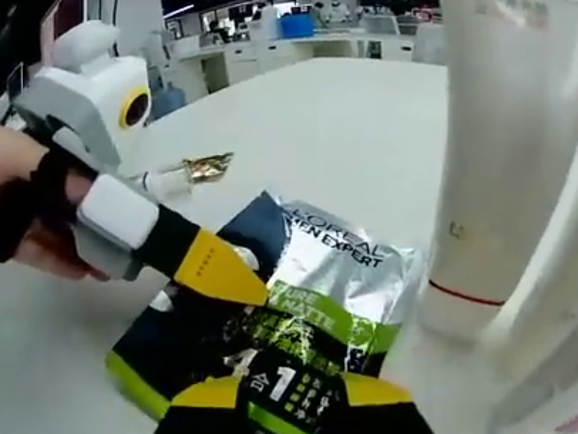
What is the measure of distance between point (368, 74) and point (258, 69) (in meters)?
2.226

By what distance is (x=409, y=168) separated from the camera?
0.257m

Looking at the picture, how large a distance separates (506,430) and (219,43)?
13.475 feet

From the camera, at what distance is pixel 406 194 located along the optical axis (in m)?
0.225

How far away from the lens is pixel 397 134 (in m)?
0.326

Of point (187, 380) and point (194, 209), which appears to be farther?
point (194, 209)

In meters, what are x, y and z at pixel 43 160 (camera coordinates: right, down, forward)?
(-0.111, -0.029, 0.100)

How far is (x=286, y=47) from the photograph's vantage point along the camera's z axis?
2.298m

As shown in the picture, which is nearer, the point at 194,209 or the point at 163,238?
the point at 163,238

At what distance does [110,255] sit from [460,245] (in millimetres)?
142

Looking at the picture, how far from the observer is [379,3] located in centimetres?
364.5

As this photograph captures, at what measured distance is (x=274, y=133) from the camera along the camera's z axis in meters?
0.368

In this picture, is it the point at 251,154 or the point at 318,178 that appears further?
the point at 251,154

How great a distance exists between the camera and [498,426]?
0.263 ft

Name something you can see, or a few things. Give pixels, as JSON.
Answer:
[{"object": "lime-green band", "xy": [311, 309]}]

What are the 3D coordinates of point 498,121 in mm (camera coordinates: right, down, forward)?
(59, -29, 67)

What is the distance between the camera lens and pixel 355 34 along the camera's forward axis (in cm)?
235.2

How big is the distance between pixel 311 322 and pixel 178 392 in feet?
0.237
